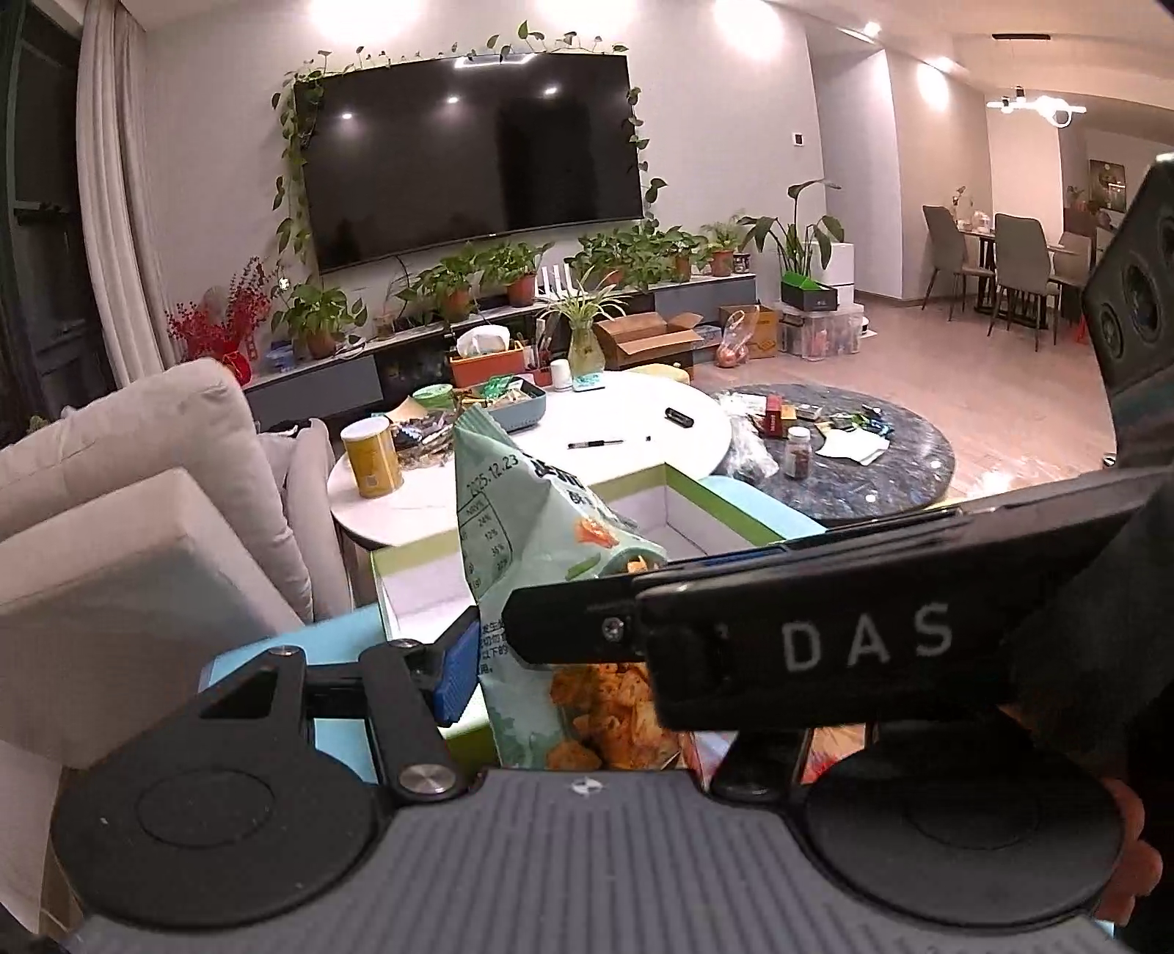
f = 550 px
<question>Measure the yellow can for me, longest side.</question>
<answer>128 mm.</answer>
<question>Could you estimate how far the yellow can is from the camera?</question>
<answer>833 mm.</answer>
